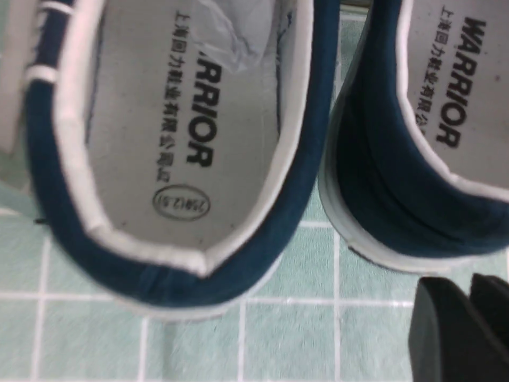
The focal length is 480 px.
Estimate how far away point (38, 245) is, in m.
0.236
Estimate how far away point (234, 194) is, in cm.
15.3
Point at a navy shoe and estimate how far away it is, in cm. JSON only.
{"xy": [176, 145], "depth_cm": 15.6}
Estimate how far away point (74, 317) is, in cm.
23.2
